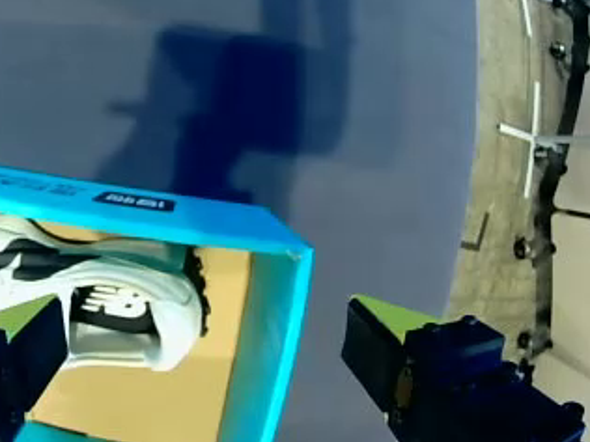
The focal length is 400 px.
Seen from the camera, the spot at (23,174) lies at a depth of 11.0 inches.
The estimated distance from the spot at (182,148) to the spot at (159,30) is 4.4 inches.
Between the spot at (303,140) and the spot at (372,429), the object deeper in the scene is the spot at (372,429).
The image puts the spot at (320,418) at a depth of 16.9 inches.
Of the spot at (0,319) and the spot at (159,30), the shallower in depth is the spot at (0,319).
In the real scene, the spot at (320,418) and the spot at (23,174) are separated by 16.1 inches, point to point.
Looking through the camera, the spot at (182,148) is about 13.1 inches away.
